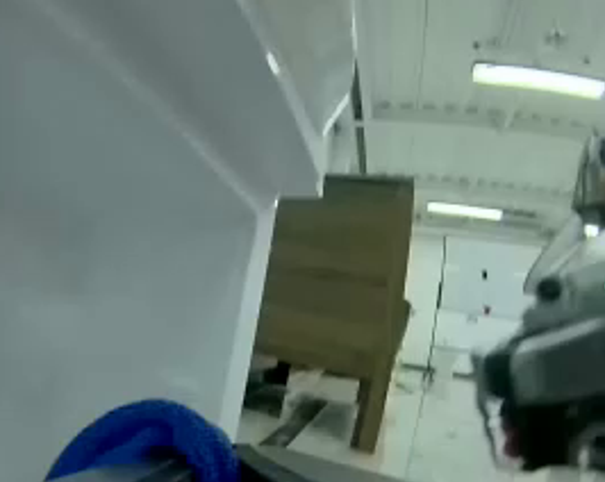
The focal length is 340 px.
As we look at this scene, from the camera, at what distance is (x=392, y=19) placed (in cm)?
234.5

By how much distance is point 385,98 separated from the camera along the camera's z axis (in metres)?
3.105

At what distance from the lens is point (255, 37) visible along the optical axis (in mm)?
136

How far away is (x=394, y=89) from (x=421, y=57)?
410 mm

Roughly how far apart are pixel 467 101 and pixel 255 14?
332.9 cm

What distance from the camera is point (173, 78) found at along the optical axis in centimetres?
14.0

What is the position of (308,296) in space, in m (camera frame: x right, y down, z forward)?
(0.018, 0.147, 0.916)

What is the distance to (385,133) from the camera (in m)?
3.394

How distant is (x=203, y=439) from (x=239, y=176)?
0.565 feet

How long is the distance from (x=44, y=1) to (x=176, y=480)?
0.153 metres

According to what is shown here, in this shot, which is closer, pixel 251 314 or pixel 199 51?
pixel 199 51

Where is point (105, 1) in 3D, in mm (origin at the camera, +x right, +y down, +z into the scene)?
(-63, -88, 96)

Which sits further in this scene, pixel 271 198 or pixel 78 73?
pixel 271 198

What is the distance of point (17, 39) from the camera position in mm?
79

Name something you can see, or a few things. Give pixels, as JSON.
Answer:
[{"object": "white cabinet wall", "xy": [46, 226]}]

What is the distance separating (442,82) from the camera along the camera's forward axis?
2.802 meters

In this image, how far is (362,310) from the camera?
872 mm

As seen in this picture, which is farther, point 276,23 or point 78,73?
point 276,23
